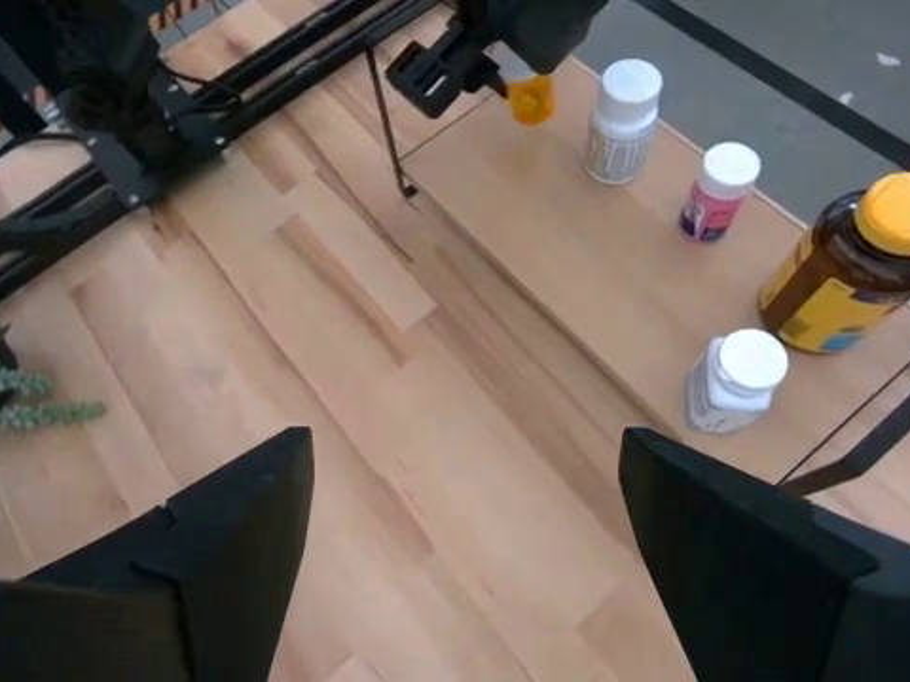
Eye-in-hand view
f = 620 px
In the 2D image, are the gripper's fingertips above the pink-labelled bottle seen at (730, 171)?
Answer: No.
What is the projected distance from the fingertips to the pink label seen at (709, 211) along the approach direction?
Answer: 37.1 cm.
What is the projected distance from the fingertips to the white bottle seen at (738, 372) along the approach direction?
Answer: 24.3 cm.
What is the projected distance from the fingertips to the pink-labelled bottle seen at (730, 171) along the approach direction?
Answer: 35.3 cm.
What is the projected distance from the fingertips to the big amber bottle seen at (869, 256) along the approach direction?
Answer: 25.3 cm.
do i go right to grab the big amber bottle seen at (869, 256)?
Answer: Yes.
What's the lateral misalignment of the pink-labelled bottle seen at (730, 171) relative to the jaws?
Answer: Right 21.1 cm.
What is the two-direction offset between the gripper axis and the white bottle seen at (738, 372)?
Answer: Right 18.2 cm, down 8.9 cm.
